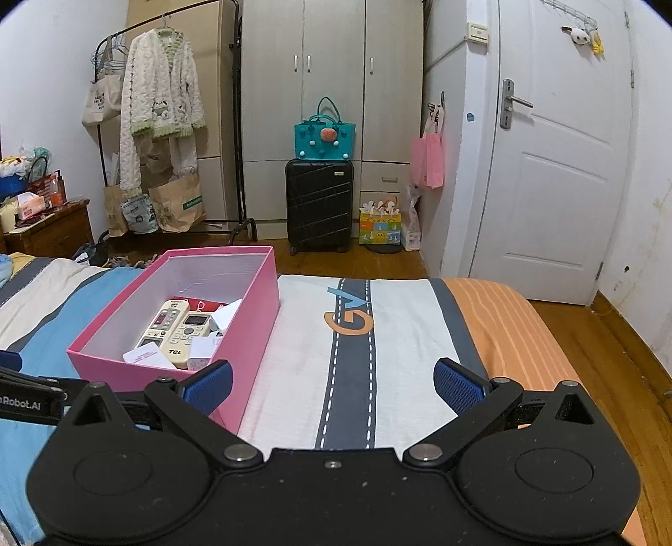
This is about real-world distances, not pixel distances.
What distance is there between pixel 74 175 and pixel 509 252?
241.7 cm

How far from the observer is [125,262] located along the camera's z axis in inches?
59.67

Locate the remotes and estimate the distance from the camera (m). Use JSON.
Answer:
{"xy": [166, 326], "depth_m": 0.449}

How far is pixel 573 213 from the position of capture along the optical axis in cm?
113.4

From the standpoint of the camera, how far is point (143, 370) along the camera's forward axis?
26.4 cm

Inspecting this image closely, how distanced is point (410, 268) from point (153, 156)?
173.6cm

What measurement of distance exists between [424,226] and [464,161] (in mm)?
608

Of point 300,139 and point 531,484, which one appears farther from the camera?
point 300,139

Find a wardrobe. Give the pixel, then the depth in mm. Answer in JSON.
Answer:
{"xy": [332, 84], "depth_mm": 1474}

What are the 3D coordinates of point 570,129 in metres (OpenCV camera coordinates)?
(1.060, -0.723, 0.940)

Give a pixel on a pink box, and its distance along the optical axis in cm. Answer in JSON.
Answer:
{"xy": [248, 336], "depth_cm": 36.7}

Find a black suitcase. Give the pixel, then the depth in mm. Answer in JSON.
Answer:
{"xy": [319, 206], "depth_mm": 1654}

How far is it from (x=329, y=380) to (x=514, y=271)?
131.9 cm

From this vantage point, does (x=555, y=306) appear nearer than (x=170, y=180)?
Yes

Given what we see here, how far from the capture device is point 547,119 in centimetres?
95.1

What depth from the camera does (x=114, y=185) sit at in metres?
1.515

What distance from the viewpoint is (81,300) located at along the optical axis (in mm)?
559

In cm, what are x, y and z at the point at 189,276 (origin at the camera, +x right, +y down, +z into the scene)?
(-25.7, -2.9, 53.0)

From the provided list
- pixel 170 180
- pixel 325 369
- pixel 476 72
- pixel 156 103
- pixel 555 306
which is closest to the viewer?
pixel 325 369

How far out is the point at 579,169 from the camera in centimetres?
102.0

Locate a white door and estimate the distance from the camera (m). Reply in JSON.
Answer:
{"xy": [559, 168], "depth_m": 1.049}

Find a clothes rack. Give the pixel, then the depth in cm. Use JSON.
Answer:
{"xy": [239, 126], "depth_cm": 157.8}

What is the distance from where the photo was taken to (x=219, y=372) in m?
0.115
